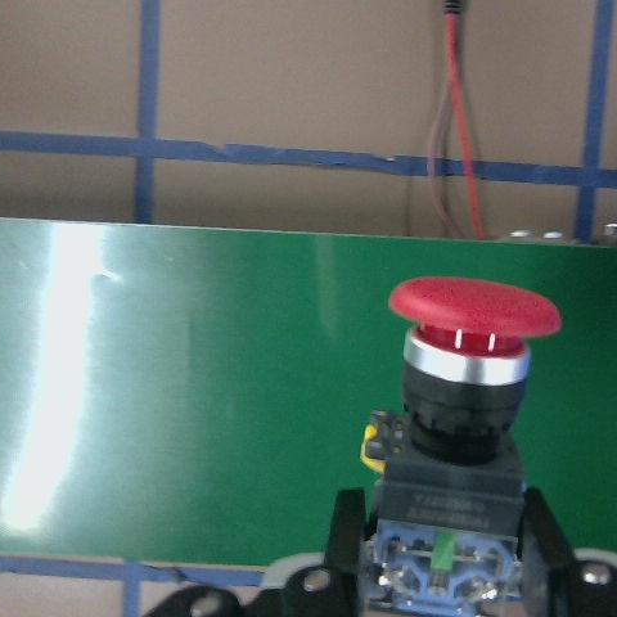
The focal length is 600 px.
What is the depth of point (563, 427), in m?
0.27
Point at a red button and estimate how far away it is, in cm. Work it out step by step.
Position in the image: (474, 309)
Edge pixels: (390, 297), (559, 318)
Size in the image = sqrt((559 - 390)^2 + (318 - 297)^2) = 170 px
Physical size ≈ 4.2 cm
Depth = focal length * physical size / size in the image = 600 * 4.2 / 170 = 14.8 cm
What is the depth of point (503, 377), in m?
0.14
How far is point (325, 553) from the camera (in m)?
0.12
